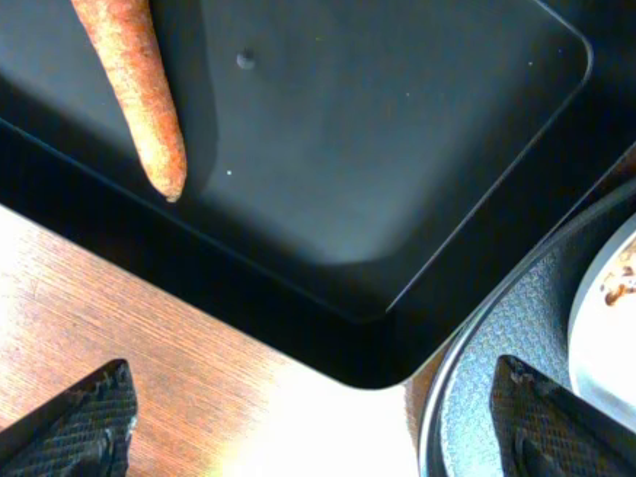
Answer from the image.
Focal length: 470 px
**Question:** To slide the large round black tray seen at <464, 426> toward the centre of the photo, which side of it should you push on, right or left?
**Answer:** right

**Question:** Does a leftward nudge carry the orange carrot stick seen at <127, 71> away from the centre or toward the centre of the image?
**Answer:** away from the centre

